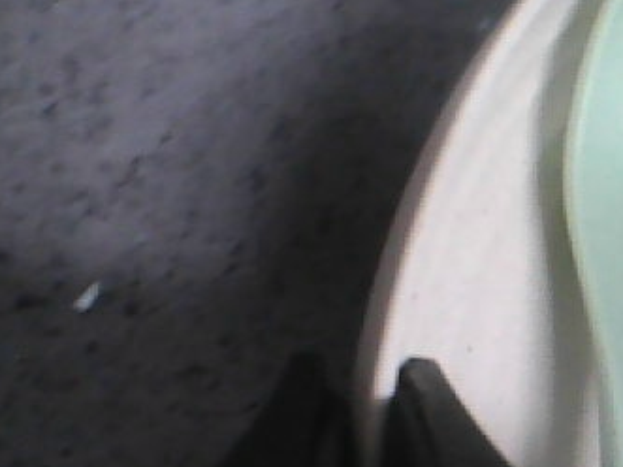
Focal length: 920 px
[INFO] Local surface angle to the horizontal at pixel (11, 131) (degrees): 0
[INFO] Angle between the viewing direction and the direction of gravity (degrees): 31
